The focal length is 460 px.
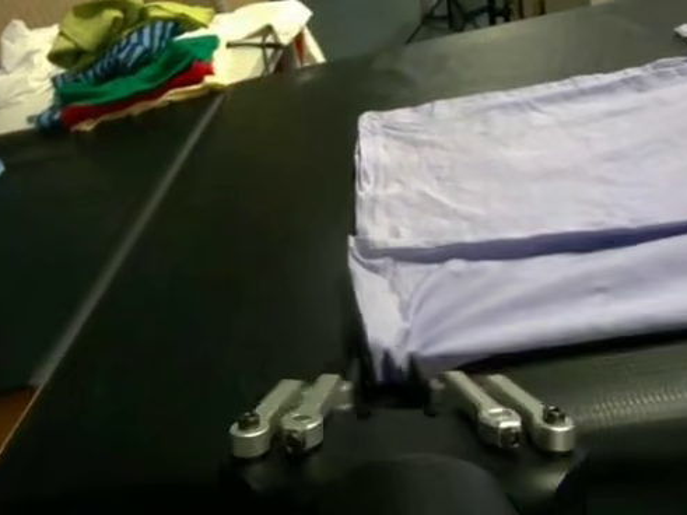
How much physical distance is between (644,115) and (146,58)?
639 millimetres

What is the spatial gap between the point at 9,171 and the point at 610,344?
699 millimetres

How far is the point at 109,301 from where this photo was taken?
33.8 centimetres

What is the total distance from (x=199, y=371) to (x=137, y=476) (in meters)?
0.060

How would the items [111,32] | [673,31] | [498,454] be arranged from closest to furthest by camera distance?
[498,454]
[673,31]
[111,32]

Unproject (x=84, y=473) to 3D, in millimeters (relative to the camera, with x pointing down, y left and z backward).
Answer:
(106, 127, -231)

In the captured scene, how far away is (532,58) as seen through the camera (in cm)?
49.5

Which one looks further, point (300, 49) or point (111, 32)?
point (300, 49)

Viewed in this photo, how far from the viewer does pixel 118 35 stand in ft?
2.245

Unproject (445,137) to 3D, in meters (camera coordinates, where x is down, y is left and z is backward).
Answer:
(-0.103, -0.088, -0.391)

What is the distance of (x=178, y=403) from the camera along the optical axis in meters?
0.251

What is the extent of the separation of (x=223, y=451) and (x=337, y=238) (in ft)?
0.532

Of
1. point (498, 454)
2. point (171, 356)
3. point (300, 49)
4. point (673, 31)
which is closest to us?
point (498, 454)

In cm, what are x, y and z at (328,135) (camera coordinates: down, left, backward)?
(-12.4, 1.5, -46.8)

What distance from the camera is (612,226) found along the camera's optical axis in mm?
271

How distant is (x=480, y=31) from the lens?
1.943 ft

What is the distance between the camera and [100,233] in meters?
0.422

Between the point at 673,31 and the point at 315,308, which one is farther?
the point at 673,31

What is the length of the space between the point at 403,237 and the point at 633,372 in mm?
149

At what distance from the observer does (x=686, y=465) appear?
17.0 cm

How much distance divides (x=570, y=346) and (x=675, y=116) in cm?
22.8

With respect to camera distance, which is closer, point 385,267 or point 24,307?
point 385,267

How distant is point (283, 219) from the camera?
0.369m
